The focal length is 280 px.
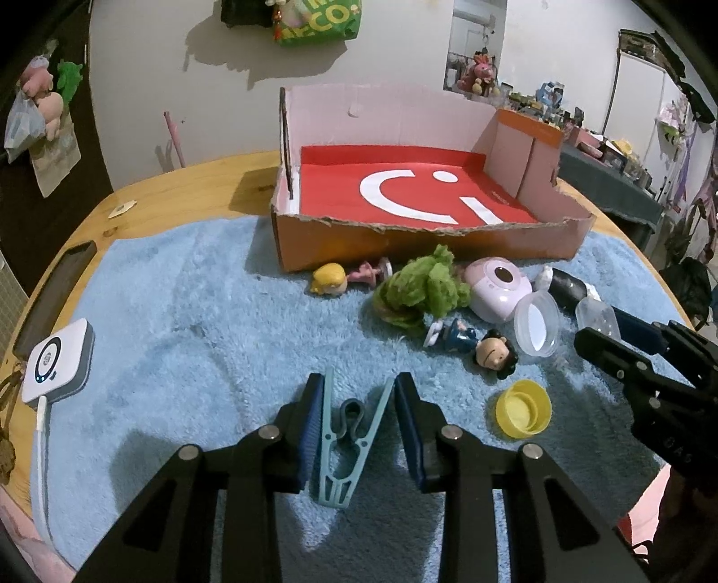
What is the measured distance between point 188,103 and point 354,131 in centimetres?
118.3

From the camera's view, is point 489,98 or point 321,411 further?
point 489,98

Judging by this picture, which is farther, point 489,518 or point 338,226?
point 338,226

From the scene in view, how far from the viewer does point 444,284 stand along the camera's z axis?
0.132m

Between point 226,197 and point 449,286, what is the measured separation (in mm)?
269

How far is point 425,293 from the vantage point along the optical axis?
0.131 metres

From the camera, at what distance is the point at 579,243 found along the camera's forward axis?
7.61 inches

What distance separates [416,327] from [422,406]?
60mm

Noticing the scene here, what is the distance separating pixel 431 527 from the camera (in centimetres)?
8.7

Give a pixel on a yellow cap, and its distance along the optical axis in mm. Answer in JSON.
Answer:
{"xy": [523, 414], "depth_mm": 119}

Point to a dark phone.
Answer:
(54, 295)

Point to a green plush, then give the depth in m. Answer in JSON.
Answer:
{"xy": [422, 289], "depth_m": 0.130}

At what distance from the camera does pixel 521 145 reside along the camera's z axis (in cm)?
25.2

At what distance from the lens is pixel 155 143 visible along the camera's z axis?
34.80 inches

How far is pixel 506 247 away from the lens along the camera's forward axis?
0.178m

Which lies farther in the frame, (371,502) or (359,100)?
(359,100)

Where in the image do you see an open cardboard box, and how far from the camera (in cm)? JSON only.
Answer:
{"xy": [417, 197], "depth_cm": 26.2}

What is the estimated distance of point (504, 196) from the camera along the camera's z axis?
0.949 feet

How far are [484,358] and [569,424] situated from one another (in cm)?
7.1

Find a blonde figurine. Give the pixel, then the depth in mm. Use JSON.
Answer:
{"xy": [332, 278], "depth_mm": 160}

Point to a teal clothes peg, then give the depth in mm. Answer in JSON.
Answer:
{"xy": [348, 437], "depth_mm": 114}

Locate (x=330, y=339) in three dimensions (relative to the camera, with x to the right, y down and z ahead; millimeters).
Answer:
(-15, 16, 149)

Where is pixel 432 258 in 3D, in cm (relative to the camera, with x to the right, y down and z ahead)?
(3.8, -2.6, 13.8)
